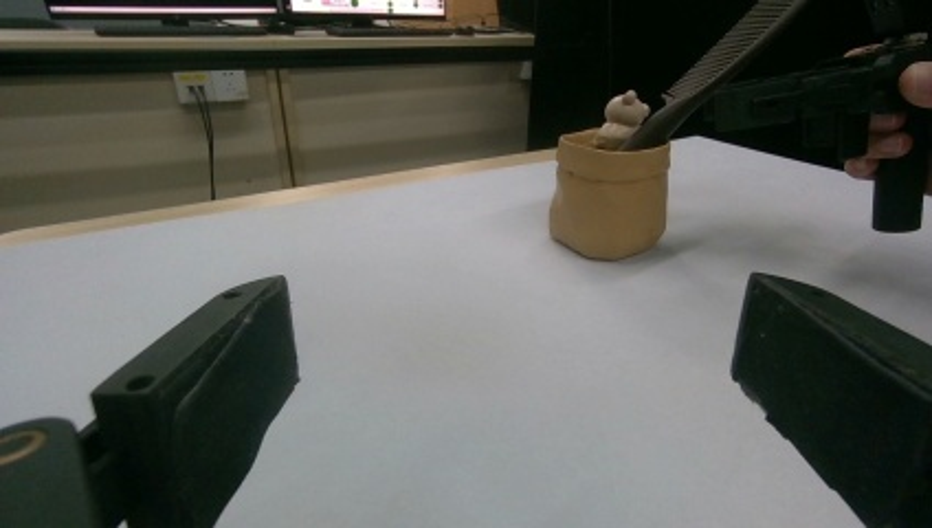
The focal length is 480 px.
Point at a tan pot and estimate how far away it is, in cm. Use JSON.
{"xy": [609, 196], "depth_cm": 30.9}
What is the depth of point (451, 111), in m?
1.607
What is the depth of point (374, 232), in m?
0.366
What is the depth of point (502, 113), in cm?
170.1
